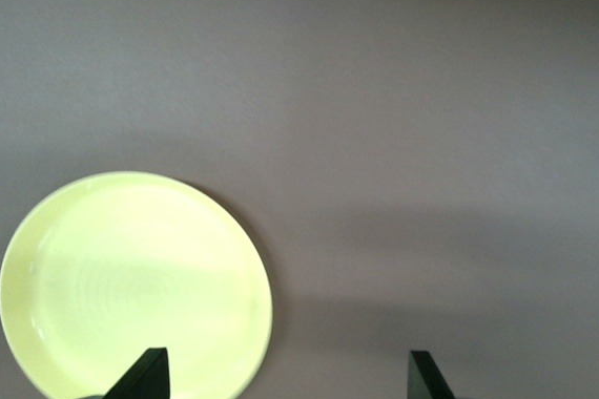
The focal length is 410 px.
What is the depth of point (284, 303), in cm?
29.5
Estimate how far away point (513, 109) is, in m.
0.28
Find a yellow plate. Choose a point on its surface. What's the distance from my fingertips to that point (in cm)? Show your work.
Where the fingertips would meet: at (293, 360), depth ≈ 16.4 cm
Yellow plate: at (126, 264), depth ≈ 28.5 cm
Ahead = object depth - fingertip depth = 28.5 - 16.4 = 12.1 cm
Right of the fingertips ≈ -12.6 cm
Down from the fingertips ≈ -2.3 cm
Distance = √(ahead² + right² + down²) = √(12.1² + (-12.6)² + (-2.3)²) = 17.6 cm
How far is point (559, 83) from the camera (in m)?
0.28
